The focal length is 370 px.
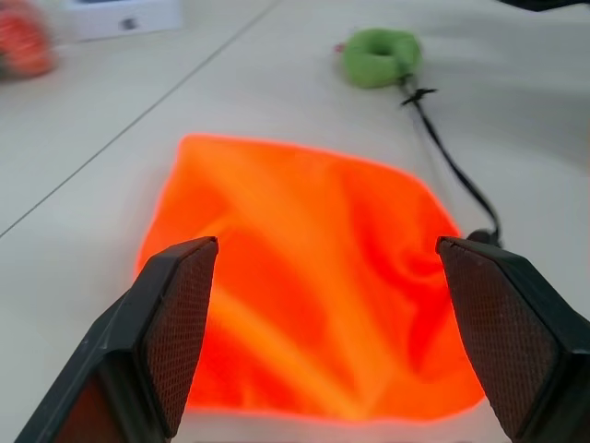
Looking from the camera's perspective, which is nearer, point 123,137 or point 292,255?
point 292,255

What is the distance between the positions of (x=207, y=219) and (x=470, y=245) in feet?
0.424

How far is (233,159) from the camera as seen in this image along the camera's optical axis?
0.651 ft

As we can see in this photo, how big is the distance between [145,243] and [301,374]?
10.6 cm

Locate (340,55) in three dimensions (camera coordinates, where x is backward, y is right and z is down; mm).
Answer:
(-312, 40, -144)

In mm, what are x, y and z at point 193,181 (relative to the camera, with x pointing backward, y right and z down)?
(-199, -55, -23)

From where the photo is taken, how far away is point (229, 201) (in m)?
0.185

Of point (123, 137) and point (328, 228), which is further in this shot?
point (123, 137)

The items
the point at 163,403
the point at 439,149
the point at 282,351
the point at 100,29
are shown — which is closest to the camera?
the point at 163,403

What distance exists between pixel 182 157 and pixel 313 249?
0.097 meters

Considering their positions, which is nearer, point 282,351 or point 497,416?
point 497,416

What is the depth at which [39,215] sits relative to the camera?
0.212 metres

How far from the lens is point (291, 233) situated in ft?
0.567

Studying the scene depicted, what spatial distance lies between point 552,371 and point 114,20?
1.307 feet

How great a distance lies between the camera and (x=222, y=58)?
31.4cm

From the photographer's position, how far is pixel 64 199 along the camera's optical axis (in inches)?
8.63

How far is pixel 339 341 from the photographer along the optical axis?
147mm

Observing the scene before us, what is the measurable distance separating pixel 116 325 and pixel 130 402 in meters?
0.013

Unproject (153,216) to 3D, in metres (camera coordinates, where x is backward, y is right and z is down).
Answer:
(-0.207, -0.080, -0.004)

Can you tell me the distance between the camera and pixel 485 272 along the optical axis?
0.259 feet

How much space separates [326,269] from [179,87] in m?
0.207

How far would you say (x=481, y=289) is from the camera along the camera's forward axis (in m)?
0.080

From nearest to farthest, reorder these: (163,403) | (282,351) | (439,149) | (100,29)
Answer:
(163,403), (282,351), (439,149), (100,29)
